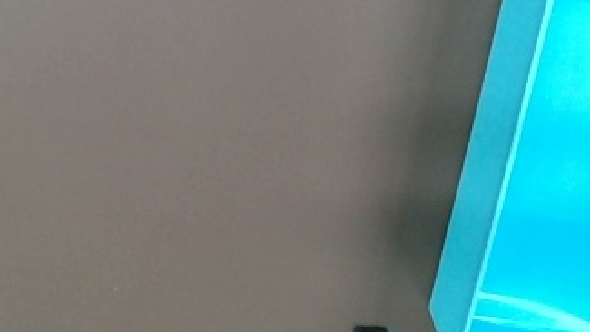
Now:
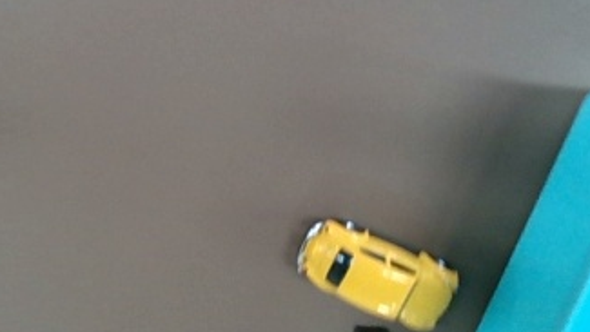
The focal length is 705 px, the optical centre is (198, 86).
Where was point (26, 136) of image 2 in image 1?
[52, 91]
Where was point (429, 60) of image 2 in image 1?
out of view
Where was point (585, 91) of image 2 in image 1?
out of view
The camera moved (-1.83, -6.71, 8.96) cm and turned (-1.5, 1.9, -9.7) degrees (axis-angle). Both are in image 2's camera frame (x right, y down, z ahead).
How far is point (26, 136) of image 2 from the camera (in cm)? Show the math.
Same point in image 1: (52, 91)
Lens distortion: small
Corrected for the turn = (52, 91) rotated by (1.5, -1.9, 9.7) degrees = (30, 46)
Disparity in y = 46 − 136 = -90 px
Pixels from centre = 46 − 86 = -40 px
Depth = (focal length × move down − pixels from centre × move ahead) ÷ disparity = (705 × (-6.71) − (-40) × 8.96) ÷ (-90) = (-4730.55 − (-358.4)) ÷ (-90) = -4372.15 ÷ (-90) = 48.6 cm
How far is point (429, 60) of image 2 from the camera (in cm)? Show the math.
Same point in image 1: out of view, so can't triangulate
Estimated depth ≈ 46.1 cm
